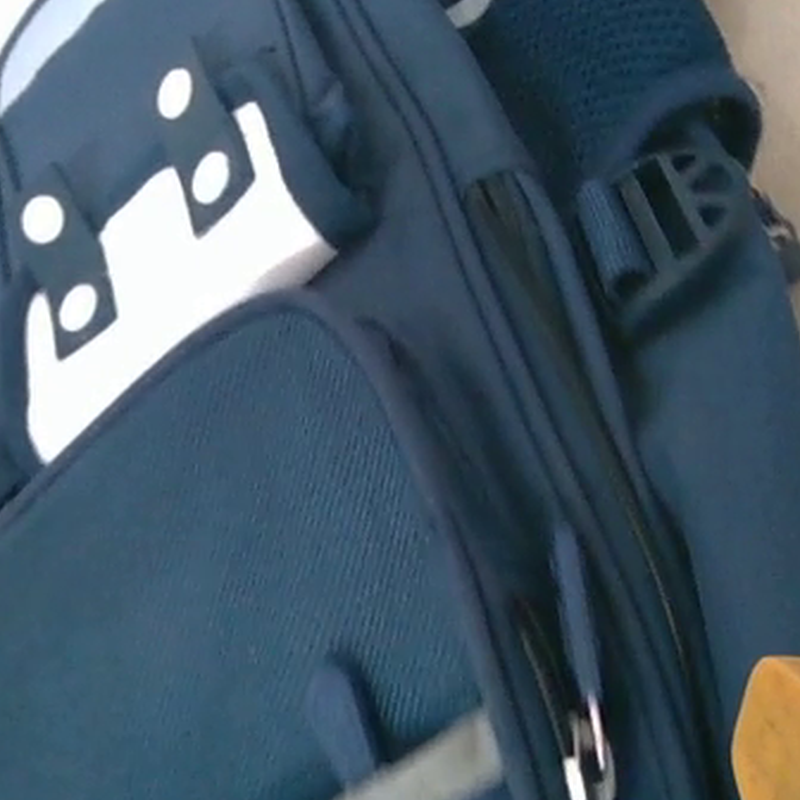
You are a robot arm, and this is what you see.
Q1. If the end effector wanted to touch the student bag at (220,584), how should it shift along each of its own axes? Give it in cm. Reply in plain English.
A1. It's 2.1 cm left, 6.2 cm down and 9.2 cm forward.

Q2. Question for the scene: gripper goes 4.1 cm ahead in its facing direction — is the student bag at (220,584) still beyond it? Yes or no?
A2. yes

